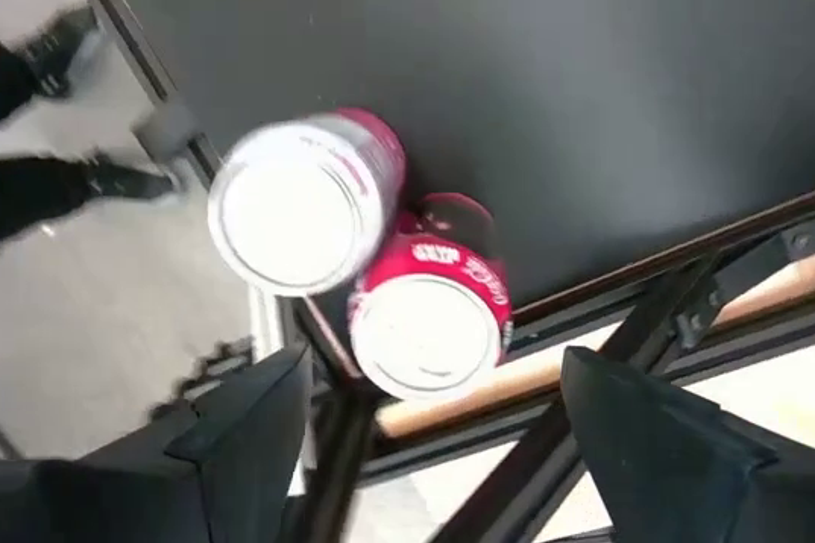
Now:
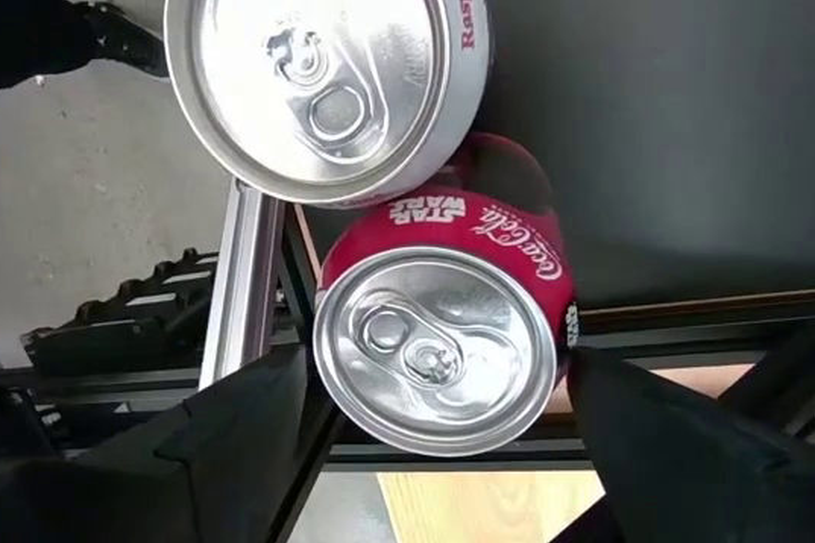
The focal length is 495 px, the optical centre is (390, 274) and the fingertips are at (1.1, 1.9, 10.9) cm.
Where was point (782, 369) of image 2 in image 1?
[642, 315]
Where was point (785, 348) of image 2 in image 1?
[648, 297]
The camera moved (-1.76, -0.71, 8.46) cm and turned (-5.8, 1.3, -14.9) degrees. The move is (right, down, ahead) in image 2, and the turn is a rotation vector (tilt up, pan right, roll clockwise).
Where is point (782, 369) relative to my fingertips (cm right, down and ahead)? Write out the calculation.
Match in image 1: (642, 315)
Lens distortion: small
With the camera's turn undone = (642, 315) rotated by (5.8, -1.3, 14.9) degrees = (614, 326)
Parallax in x = 614 - 782 = -168 px
Pixels from centre = 614 - 390 = 224 px
Depth = (focal length × move right - pixels from centre × move ahead) / parallax = (495 × (-1.76) - 224 × 8.46) / (-168) = (-871.2 - 1895.04) / (-168) = -2766.24 / (-168) = 16.5 cm
Right of the camera = (x - centre x) × depth / focal length = (782 - 390) × 16.5 / 495 = 13.1 cm
Down from the camera = (y - centre y) × depth / focal length = (369 - 274) × 16.5 / 495 = 3.2 cm
Offset = (right, down, depth) - fingertips = (13.1, 3.2, 16.5) - (1.1, 1.9, 10.9) = (12.0, 1.3, 5.6) cm
If I closed now, would that point be between the fingertips? no
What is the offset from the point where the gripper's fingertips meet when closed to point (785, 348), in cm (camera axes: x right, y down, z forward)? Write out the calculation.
Match in image 1: (648, 297)
Lens distortion: small
With the camera's turn undone = (648, 297) rotated by (5.8, -1.3, 14.9) degrees = (625, 310)
Parallax in x = 625 - 785 = -160 px
Pixels from centre = 625 - 390 = 235 px
Depth = (focal length × move right - pixels from centre × move ahead) / parallax = (495 × (-1.76) - 235 × 8.46) / (-160) = (-871.2 - 1988.1) / (-160) = -2859.3 / (-160) = 17.9 cm
Right of the camera ≈ 14.5 cm
Down from the camera ≈ 2.7 cm
Offset = (right, down, depth) - fingertips = (14.5, 2.7, 17.9) - (1.1, 1.9, 10.9) = (13.4, 0.8, 7.0) cm
If I closed now, would that point be between the fingertips? no
